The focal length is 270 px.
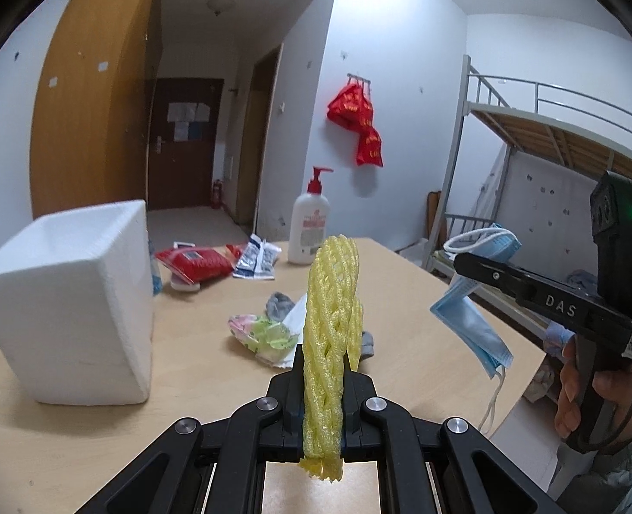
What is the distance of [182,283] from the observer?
377mm

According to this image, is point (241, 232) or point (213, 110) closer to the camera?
point (241, 232)

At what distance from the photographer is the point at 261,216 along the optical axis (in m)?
2.43

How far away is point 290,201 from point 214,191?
237.8cm

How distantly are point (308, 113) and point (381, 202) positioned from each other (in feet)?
3.06

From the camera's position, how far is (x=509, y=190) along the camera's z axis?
1.86 meters

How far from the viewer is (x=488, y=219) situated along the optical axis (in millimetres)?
2081

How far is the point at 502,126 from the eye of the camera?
128.1 centimetres

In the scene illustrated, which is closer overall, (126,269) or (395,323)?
(126,269)

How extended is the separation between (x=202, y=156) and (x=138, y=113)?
62.97 inches

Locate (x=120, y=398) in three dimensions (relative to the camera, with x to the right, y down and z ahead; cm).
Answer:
(-19.2, 13.0, 17.7)

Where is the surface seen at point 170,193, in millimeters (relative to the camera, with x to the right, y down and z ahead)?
(-2176, -1009, 3510)

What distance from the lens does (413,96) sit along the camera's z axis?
1830mm

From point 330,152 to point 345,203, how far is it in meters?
0.41

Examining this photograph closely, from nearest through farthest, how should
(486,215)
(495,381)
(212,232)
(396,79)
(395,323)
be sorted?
1. (495,381)
2. (395,323)
3. (396,79)
4. (486,215)
5. (212,232)

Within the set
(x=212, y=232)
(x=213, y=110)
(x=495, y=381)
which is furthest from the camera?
(x=213, y=110)

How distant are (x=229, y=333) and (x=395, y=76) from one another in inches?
85.55

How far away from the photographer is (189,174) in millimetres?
3548

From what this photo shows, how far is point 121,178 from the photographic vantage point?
5.160 ft

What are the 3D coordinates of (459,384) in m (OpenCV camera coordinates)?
(0.188, 0.161, 0.279)

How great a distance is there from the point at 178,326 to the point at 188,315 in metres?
0.03

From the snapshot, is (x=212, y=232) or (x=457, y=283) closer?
(x=457, y=283)

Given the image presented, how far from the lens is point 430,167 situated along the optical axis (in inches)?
88.76
